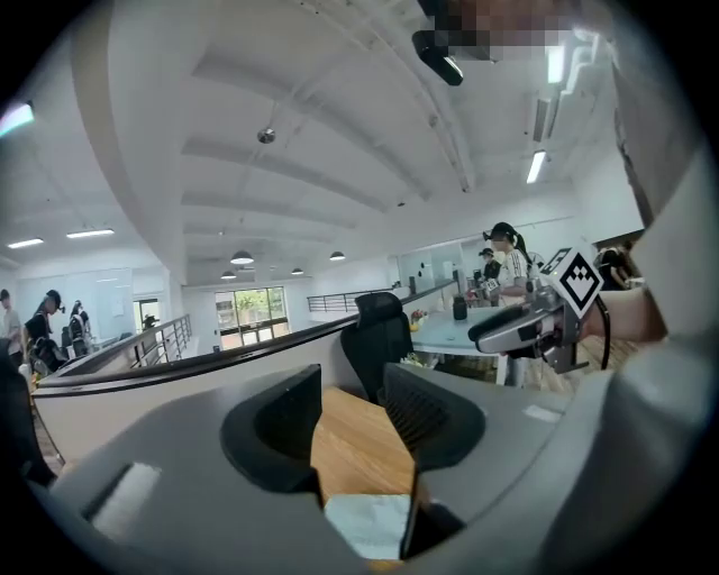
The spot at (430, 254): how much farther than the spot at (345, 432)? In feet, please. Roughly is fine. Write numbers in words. Fifteen feet.
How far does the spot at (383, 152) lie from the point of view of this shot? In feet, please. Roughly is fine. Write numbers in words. Nine feet.
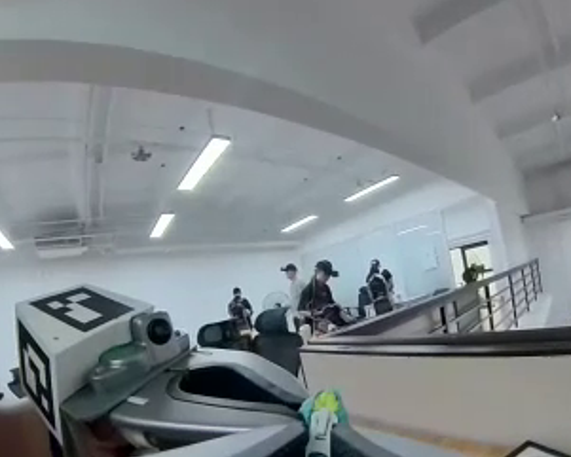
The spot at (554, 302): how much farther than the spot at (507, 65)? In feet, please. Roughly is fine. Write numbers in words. Five feet.
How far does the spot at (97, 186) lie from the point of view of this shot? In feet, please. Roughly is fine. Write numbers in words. Fifteen feet.
